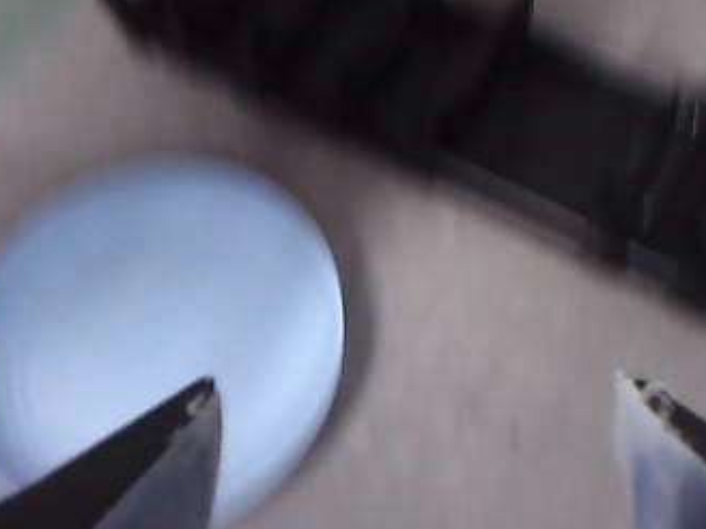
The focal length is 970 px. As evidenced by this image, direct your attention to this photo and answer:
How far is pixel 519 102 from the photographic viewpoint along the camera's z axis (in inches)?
21.21

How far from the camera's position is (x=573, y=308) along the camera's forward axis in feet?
1.633

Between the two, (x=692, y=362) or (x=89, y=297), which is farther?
(x=89, y=297)

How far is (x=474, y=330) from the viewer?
0.503 m

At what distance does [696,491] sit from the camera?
90 mm

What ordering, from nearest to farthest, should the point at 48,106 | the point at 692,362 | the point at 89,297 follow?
the point at 692,362, the point at 89,297, the point at 48,106

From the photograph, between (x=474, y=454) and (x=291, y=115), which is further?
(x=291, y=115)

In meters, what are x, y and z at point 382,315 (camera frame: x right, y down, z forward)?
(0.015, 0.027, 0.515)

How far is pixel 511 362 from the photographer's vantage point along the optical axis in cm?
49.3

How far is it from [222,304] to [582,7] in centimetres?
27.1

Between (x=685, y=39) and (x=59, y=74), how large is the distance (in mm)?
375

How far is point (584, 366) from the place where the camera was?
485 millimetres

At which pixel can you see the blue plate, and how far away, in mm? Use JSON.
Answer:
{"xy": [151, 330], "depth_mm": 530}

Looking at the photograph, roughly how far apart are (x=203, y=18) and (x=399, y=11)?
11.3 cm

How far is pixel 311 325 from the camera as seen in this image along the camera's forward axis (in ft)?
1.677

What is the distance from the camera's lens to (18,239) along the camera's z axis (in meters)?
0.559

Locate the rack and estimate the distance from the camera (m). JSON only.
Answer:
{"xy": [483, 121], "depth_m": 0.538}

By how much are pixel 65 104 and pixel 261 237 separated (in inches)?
6.24

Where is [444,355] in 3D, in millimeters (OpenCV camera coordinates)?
(47, 47, 501)
